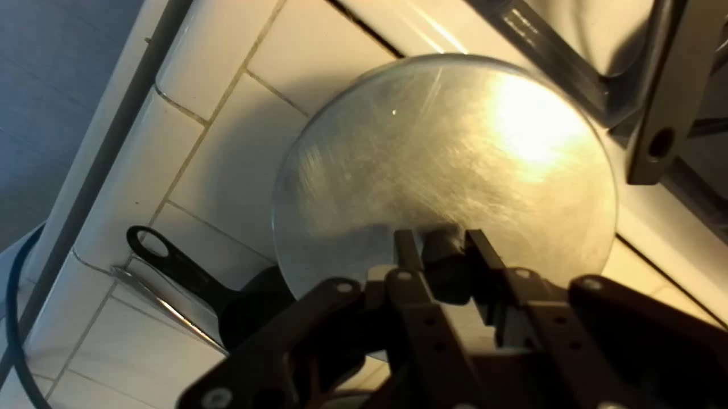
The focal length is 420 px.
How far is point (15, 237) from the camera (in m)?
1.51
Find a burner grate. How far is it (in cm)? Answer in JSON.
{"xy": [557, 51], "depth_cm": 24.5}
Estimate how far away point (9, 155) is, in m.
1.35
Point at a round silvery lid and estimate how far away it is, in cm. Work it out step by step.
Location: (392, 164)
Endpoints: (276, 180), (610, 164)
Apparent size = sqrt((610 - 276)**2 + (180 - 164)**2) = 334 px
Real size ~ 14.4 cm
Depth = focal length * real size / apparent size = 420 * 14.4 / 334 = 18.1 cm
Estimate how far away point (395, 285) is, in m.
0.12
